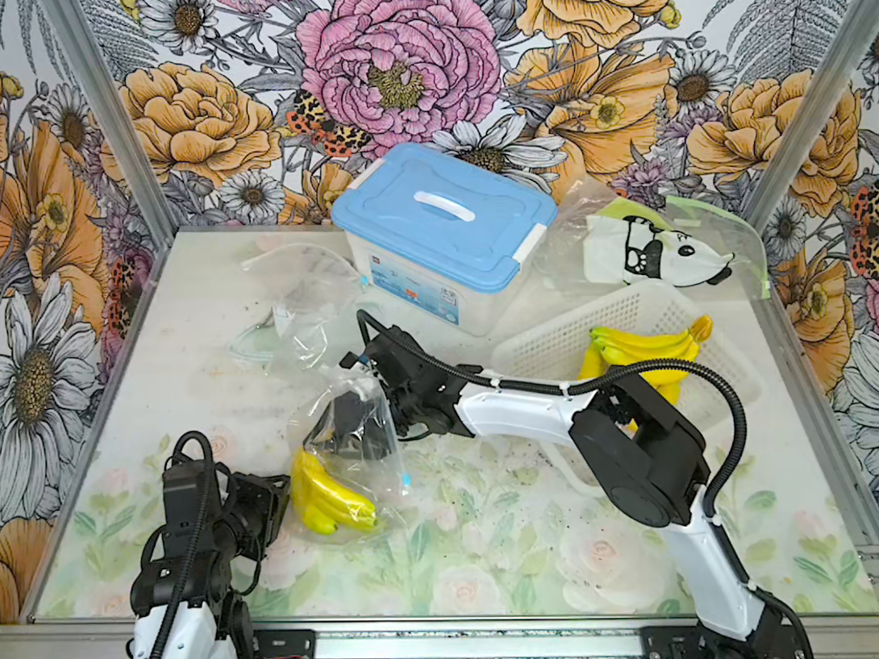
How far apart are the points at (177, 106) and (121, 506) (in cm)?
65.3
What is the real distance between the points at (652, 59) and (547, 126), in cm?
20.5
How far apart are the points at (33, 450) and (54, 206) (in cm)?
35.6
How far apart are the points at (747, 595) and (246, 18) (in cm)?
101.2
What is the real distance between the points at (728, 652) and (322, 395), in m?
0.56
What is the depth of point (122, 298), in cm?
112.0
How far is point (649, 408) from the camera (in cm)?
57.8
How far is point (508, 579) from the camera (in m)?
0.82
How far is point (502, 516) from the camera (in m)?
0.88
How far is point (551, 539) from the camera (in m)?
0.85
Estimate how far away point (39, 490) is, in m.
0.88
